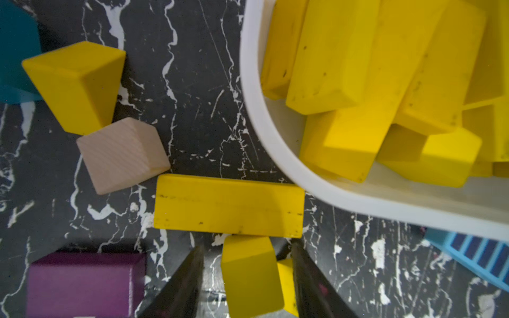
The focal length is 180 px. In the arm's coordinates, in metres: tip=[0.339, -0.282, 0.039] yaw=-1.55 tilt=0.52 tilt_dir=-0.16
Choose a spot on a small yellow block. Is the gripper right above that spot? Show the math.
Small yellow block: pixel (251, 275)
Where the gripper would land: (249, 255)
Offset right in the image ≈ 0.000 m
Offset up in the image ≈ -0.004 m
Image right, in the arm's axes = (cos(yaw), sin(yaw)) = (cos(-1.55), sin(-1.55)) = (0.021, -1.000)
Image up, in the arm's axes = (-sin(yaw), cos(yaw)) = (1.000, 0.021)
Move = offset right × image right + offset up × image up = 0.000 × (0.021, -1.000) + (-0.004) × (1.000, 0.021) = (-0.004, 0.000) m
Goal = tip + move = (0.339, -0.282) + (-0.004, 0.000) = (0.335, -0.282) m
Length of the move = √((-0.004)² + 0.000²) = 0.004 m
Lined up (within 0.02 m)? 0.004 < 0.02, so yes
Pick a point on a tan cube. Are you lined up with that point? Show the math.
Tan cube: pixel (120, 154)
Where the gripper would land: (249, 255)
Offset right in the image ≈ -0.065 m
Offset up in the image ≈ 0.050 m
Image right, in the arm's axes = (cos(yaw), sin(yaw)) = (cos(-1.55), sin(-1.55)) = (0.021, -1.000)
Image up, in the arm's axes = (-sin(yaw), cos(yaw)) = (1.000, 0.021)
Move = offset right × image right + offset up × image up = -0.065 × (0.021, -1.000) + 0.050 × (1.000, 0.021) = (0.049, 0.066) m
Goal = tip + move = (0.339, -0.282) + (0.049, 0.066) = (0.388, -0.216) m
Length of the move = √(0.049² + 0.066²) = 0.082 m
Lined up (within 0.02 m)? 0.082 ≥ 0.02, so no
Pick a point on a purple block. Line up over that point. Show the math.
Purple block: pixel (83, 283)
Where the gripper would land: (249, 255)
Offset right in the image ≈ -0.093 m
Offset up in the image ≈ -0.018 m
Image right, in the arm's axes = (cos(yaw), sin(yaw)) = (cos(-1.55), sin(-1.55)) = (0.021, -1.000)
Image up, in the arm's axes = (-sin(yaw), cos(yaw)) = (1.000, 0.021)
Move = offset right × image right + offset up × image up = -0.093 × (0.021, -1.000) + (-0.018) × (1.000, 0.021) = (-0.020, 0.093) m
Goal = tip + move = (0.339, -0.282) + (-0.020, 0.093) = (0.319, -0.189) m
Length of the move = √((-0.020)² + 0.093²) = 0.095 m
Lined up to begin with (within 0.02 m)? 0.095 ≥ 0.02, so no
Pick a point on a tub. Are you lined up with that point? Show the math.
Tub: pixel (251, 83)
Where the gripper would land: (249, 255)
Offset right in the image ≈ -0.004 m
Offset up in the image ≈ 0.070 m
Image right, in the arm's axes = (cos(yaw), sin(yaw)) = (cos(-1.55), sin(-1.55)) = (0.021, -1.000)
Image up, in the arm's axes = (-sin(yaw), cos(yaw)) = (1.000, 0.021)
Move = offset right × image right + offset up × image up = -0.004 × (0.021, -1.000) + 0.070 × (1.000, 0.021) = (0.070, 0.005) m
Goal = tip + move = (0.339, -0.282) + (0.070, 0.005) = (0.409, -0.277) m
Length of the move = √(0.070² + 0.005²) = 0.070 m
Lined up (within 0.02 m)? 0.070 ≥ 0.02, so no
